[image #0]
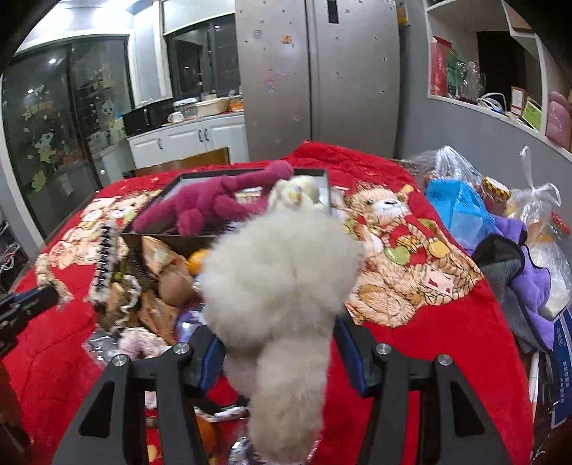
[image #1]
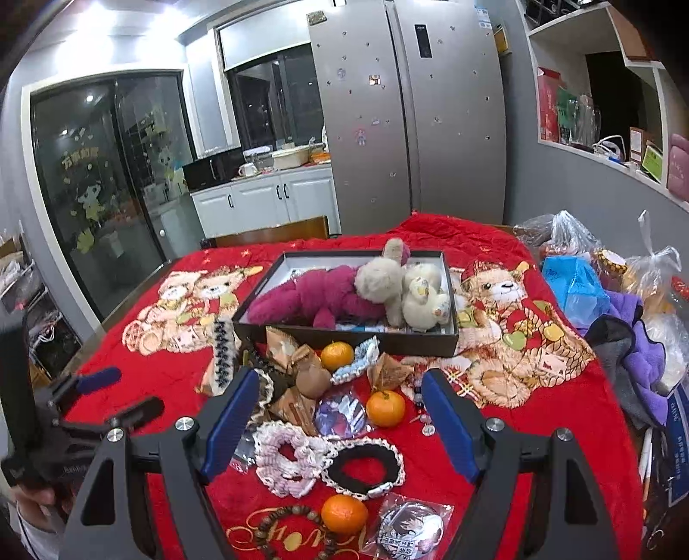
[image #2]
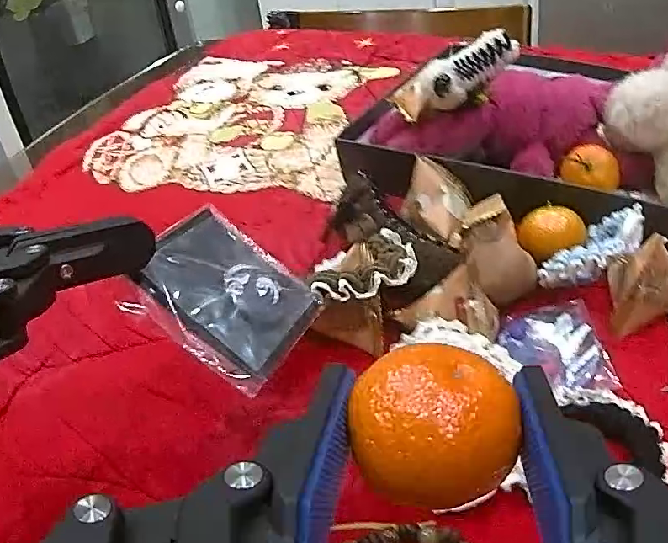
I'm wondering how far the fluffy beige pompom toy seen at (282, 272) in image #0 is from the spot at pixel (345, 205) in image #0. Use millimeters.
313

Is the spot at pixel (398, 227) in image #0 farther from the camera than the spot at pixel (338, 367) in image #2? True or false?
True

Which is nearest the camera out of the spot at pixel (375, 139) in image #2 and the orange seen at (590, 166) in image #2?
orange seen at (590, 166) in image #2

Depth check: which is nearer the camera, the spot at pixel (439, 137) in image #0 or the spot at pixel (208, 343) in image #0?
spot at pixel (208, 343) in image #0

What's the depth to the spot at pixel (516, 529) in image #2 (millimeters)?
182

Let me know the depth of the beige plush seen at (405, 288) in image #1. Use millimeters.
338

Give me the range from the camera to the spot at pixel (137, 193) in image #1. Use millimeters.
1420

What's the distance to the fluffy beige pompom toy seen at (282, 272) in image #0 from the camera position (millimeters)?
69

